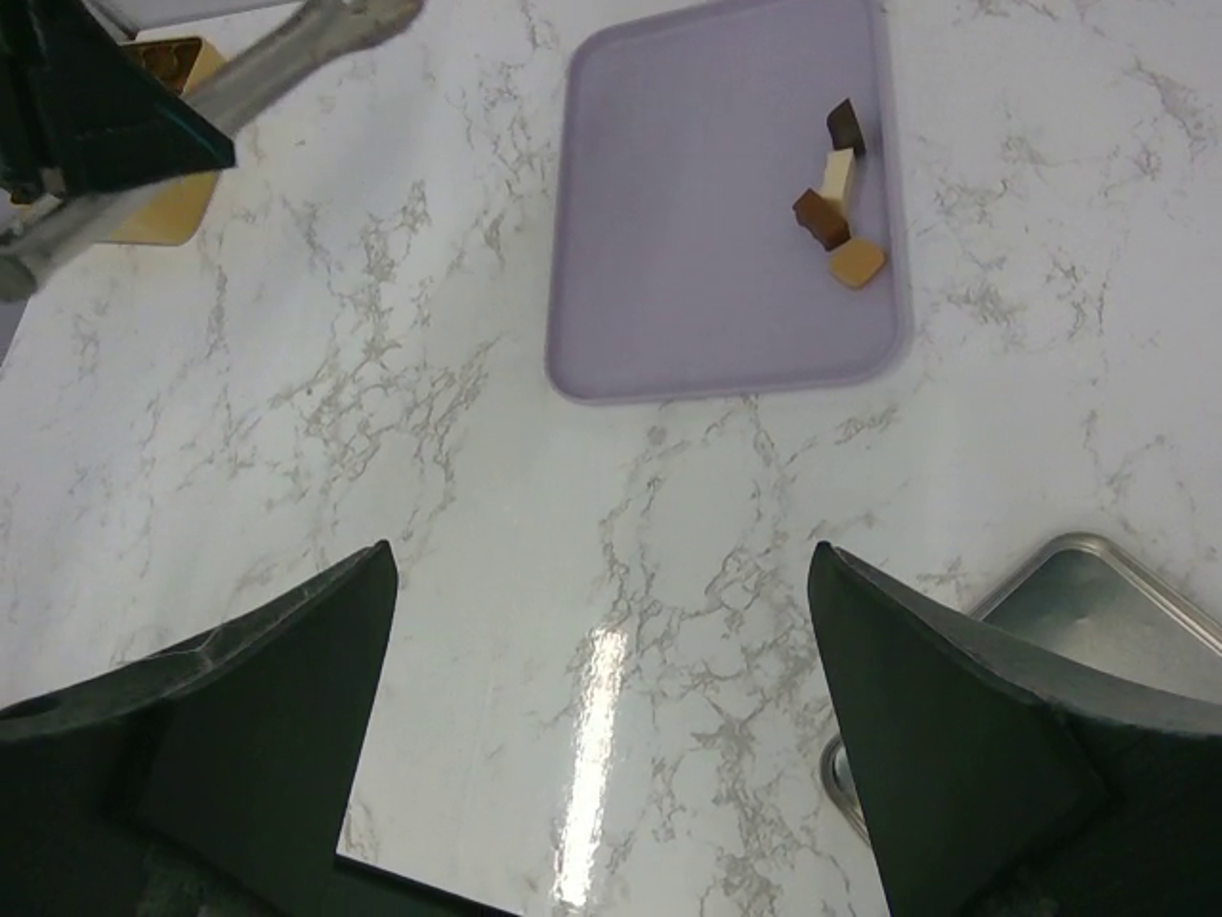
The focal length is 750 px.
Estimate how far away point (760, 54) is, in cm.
52.1
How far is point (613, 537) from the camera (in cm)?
45.4
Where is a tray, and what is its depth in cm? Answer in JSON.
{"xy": [694, 291], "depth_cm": 48.2}
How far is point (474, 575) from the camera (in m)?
0.477
